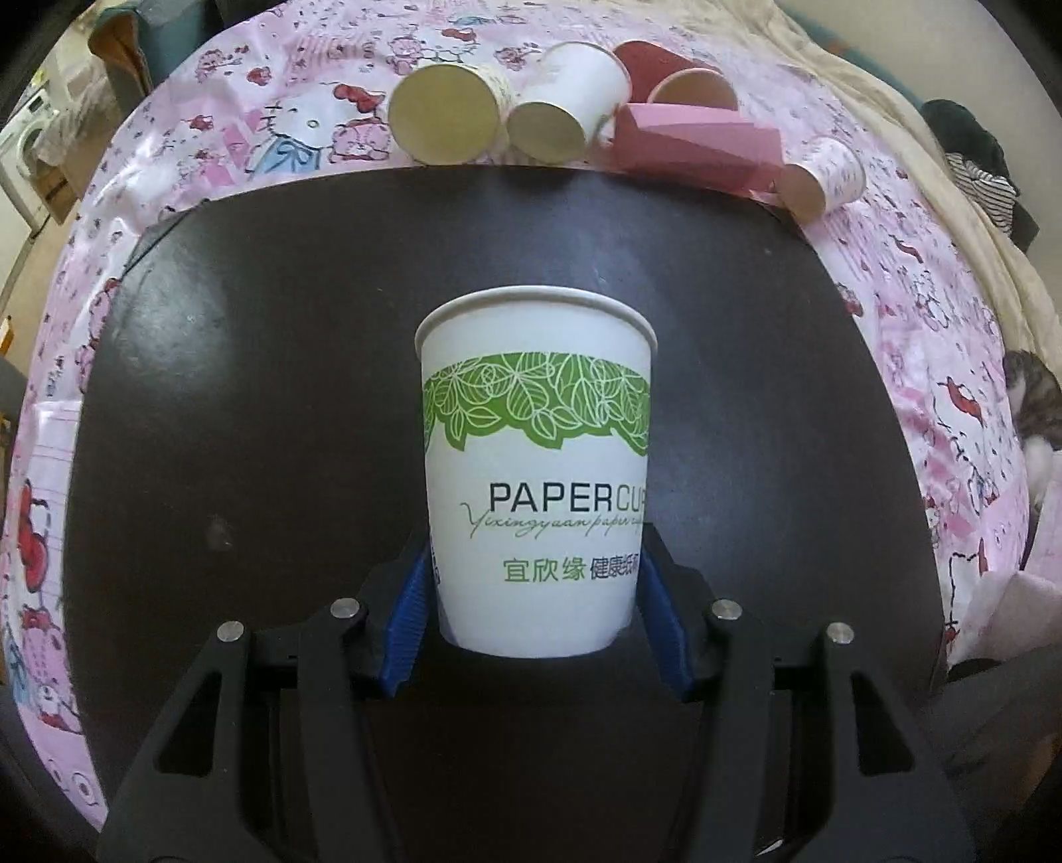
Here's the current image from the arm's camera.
Prompt: Tell me if the green-printed paper cup seen at (536, 379) is wider than 10 cm.
Options: No | Yes
Response: No

Prompt: the depth at the green-printed paper cup seen at (536, 379)?
Options: 14.6 cm | 8.8 cm
Response: 8.8 cm

